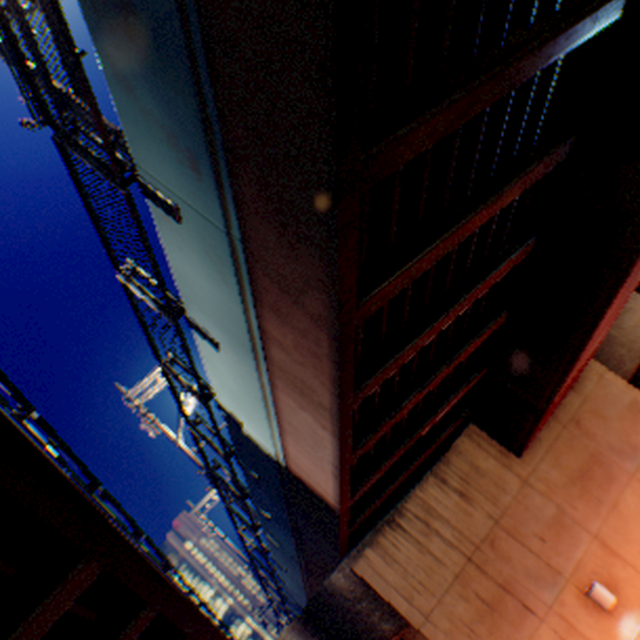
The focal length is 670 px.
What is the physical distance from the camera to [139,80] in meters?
5.18

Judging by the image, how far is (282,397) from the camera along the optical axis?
8315 mm

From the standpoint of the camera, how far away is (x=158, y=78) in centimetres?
492

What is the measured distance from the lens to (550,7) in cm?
520

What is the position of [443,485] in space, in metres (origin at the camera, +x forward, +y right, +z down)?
(12.59, 2.36, 3.05)

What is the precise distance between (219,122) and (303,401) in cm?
387

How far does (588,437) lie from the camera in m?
12.9

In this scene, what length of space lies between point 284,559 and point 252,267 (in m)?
13.7

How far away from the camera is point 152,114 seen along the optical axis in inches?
214

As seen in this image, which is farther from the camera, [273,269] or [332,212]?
[273,269]

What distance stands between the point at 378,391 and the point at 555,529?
5674 millimetres

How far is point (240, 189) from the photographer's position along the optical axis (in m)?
5.27

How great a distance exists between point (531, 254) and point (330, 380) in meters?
3.60

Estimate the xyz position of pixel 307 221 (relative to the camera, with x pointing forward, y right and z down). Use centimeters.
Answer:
(480, -7, -72)

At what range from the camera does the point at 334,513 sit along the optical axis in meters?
10.5

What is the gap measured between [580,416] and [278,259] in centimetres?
970

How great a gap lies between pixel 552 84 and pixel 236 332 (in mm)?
4297

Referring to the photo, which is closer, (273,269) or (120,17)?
(120,17)

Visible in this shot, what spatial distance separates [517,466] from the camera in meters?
12.7

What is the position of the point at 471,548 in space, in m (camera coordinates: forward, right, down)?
(11.99, 2.73, 4.02)
